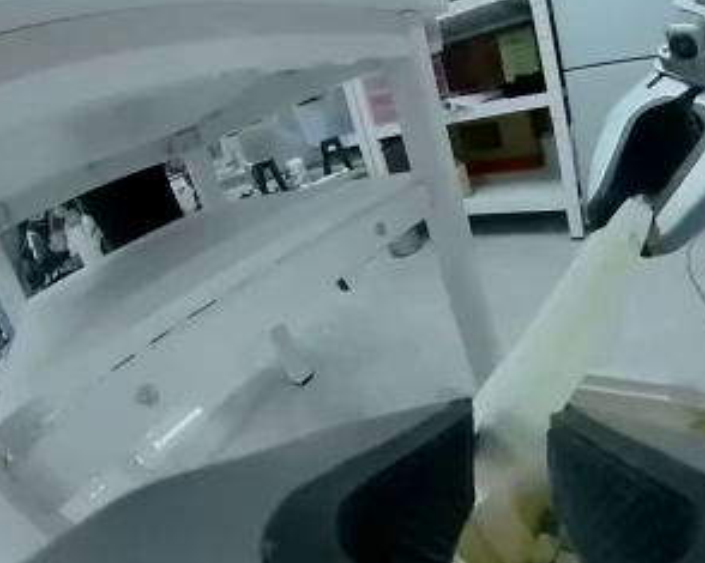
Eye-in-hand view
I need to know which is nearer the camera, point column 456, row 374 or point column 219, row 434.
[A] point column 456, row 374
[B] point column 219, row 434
A
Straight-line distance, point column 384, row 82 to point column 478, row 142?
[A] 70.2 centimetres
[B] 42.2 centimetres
A
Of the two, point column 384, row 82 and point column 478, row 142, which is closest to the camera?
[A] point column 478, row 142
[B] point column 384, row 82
B
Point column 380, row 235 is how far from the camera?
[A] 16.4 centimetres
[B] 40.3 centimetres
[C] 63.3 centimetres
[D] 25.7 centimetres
B
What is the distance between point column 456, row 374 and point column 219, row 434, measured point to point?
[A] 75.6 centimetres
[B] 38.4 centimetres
A
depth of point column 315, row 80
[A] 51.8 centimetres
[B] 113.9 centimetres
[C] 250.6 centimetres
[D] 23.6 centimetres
A
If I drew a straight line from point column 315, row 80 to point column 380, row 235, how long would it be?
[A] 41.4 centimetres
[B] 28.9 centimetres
B
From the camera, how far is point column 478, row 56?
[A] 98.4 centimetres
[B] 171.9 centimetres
B
